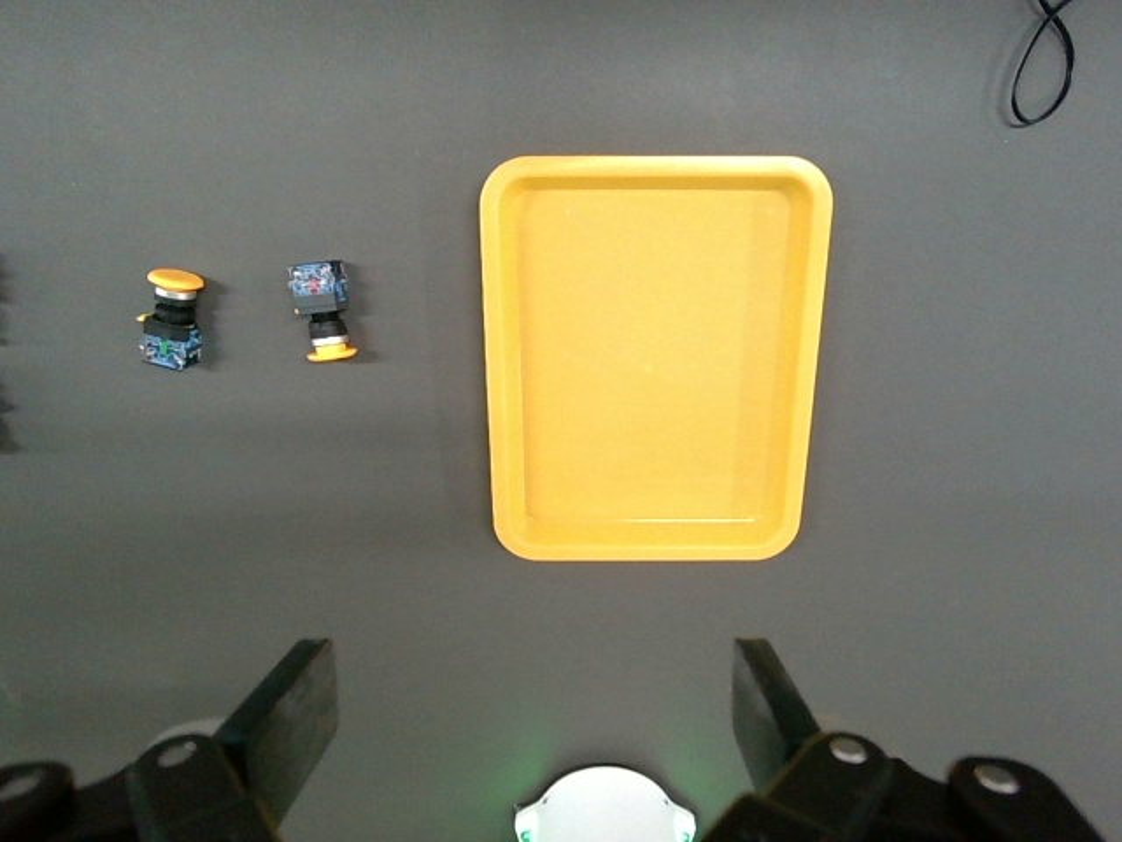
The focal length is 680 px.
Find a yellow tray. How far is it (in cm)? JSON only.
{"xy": [653, 285], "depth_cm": 55.0}
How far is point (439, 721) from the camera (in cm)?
68.6
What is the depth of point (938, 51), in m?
0.498
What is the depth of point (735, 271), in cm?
54.6
